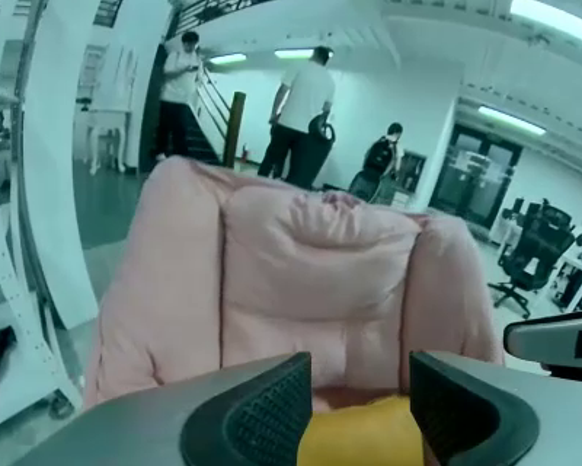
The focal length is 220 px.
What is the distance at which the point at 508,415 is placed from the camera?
23 mm

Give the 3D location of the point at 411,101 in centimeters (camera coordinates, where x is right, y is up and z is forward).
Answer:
(170.5, 208.0, 275.1)

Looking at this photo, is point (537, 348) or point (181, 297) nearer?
point (537, 348)

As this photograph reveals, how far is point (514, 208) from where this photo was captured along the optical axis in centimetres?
290.4

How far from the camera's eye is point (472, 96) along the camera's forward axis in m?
2.592

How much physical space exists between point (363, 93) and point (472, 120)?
235.1cm

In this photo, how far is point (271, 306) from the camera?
345 mm

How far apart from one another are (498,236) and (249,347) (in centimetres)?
508.7

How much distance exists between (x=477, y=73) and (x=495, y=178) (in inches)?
82.32

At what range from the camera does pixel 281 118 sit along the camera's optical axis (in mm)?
2031

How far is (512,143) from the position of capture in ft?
9.008

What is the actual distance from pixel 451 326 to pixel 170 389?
0.418 m

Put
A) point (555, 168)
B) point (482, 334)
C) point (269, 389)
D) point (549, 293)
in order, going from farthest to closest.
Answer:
point (555, 168), point (549, 293), point (482, 334), point (269, 389)

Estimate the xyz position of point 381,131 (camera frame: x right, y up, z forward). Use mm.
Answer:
(1350, 1631, 3093)

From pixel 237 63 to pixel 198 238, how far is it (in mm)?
5521

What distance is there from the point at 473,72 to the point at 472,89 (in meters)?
0.525

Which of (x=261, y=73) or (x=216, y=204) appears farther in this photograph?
(x=261, y=73)

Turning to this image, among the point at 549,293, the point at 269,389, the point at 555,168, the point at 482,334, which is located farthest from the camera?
the point at 555,168

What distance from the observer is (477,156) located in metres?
3.187

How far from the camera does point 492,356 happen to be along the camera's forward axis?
0.236m

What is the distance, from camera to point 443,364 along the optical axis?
0.198 ft

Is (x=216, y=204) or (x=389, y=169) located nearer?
(x=216, y=204)

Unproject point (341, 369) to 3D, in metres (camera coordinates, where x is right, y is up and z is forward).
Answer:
(0.078, -0.242, 0.342)
